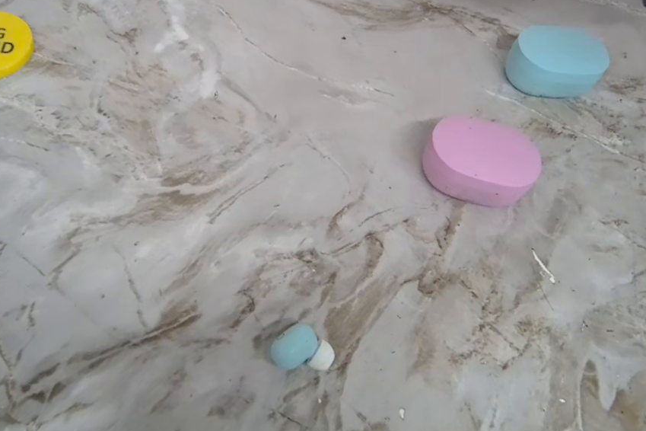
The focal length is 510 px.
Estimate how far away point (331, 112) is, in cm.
30.8
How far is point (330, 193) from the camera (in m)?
0.28
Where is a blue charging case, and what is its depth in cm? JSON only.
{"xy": [559, 59], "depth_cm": 31.6}
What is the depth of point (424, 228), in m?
0.27
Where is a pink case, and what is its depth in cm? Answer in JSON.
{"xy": [483, 161], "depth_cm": 26.9}
